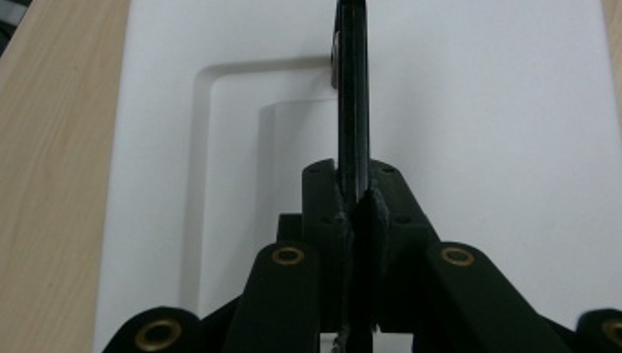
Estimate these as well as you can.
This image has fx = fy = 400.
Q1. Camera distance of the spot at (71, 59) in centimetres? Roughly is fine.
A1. 39 centimetres

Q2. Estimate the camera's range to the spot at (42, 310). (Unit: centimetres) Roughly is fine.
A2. 35 centimetres

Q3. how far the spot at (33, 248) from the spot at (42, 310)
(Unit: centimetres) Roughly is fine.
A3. 6 centimetres

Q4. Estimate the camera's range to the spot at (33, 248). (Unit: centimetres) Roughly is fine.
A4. 36 centimetres

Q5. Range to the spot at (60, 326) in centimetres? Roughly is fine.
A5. 34 centimetres

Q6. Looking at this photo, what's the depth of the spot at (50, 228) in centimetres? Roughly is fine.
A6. 36 centimetres

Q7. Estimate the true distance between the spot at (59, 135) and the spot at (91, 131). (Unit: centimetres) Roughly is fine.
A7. 4 centimetres

